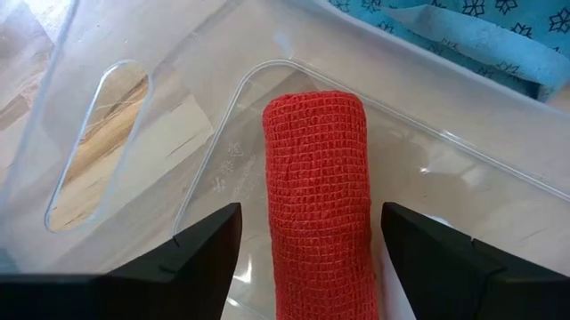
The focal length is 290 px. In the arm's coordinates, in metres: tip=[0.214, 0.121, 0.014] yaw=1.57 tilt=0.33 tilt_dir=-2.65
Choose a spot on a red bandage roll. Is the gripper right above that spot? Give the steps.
Red bandage roll: at (318, 192)
Where the gripper would land: (314, 212)
Gap right in the picture ~ 0.002 m
Gap up in the picture ~ 0.011 m
Picture right, in the arm's axes = (cos(yaw), sin(yaw)) = (cos(1.57), sin(1.57)) = (0.001, 1.000)
Picture up, in the arm's axes = (-sin(yaw), cos(yaw)) = (-1.000, 0.001)
Move = gap right * picture right + gap up * picture up = 0.002 * (0.001, 1.000) + 0.011 * (-1.000, 0.001) = (-0.011, 0.002) m
Goal = tip + move = (0.214, 0.121) + (-0.011, 0.002) = (0.203, 0.123) m
Length of the move = sqrt((-0.011)**2 + 0.002**2) = 0.011 m
Lined up (within 0.02 m)? 0.011 < 0.02, so yes
